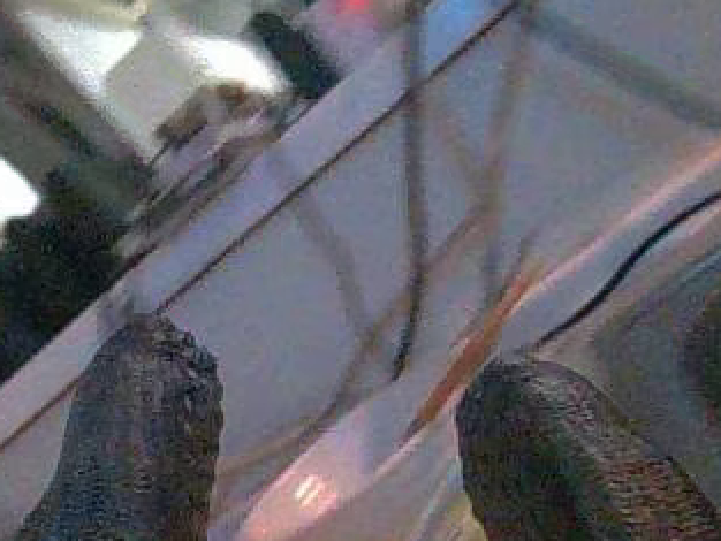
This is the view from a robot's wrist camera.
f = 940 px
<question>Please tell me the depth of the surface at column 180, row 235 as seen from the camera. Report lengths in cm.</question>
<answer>around 67.6 cm</answer>
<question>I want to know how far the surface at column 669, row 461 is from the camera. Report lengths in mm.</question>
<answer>around 79 mm</answer>
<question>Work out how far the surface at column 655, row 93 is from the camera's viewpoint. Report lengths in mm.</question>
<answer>around 625 mm</answer>
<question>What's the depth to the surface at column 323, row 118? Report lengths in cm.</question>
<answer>around 65.1 cm</answer>
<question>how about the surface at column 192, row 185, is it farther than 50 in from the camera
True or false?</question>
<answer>false</answer>
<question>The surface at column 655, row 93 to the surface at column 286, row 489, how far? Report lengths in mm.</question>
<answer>around 348 mm</answer>
